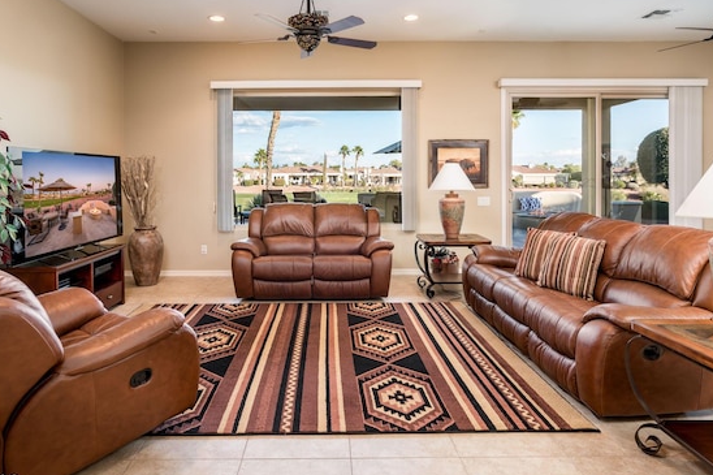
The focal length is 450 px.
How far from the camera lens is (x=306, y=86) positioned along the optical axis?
223 inches

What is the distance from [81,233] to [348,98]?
3.66m

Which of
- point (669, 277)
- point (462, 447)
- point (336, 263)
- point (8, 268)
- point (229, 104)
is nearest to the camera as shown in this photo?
point (462, 447)

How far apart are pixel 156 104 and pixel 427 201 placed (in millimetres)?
3740

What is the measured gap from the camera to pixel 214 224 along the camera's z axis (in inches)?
229

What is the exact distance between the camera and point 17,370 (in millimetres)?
1489

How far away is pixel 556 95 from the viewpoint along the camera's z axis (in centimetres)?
590

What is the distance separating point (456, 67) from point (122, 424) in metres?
5.47

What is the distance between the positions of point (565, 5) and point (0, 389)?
5460 mm

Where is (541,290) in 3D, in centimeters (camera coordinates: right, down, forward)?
(128, 37, 312)

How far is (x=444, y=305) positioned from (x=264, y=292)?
1.81 m

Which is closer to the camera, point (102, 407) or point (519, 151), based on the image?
point (102, 407)

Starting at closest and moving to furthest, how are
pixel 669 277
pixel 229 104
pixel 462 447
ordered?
1. pixel 462 447
2. pixel 669 277
3. pixel 229 104

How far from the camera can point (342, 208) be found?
17.3ft

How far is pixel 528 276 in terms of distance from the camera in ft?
11.6

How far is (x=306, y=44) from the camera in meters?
3.93

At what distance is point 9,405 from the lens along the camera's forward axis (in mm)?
1496

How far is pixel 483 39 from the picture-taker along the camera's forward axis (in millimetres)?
5719

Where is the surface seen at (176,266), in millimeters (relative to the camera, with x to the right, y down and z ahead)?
(-2379, 374, 5804)

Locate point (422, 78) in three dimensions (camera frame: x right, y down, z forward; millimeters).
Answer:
(850, -2069, 5785)

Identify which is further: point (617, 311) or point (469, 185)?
point (469, 185)

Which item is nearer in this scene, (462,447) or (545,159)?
(462,447)

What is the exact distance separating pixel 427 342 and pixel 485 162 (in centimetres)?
330
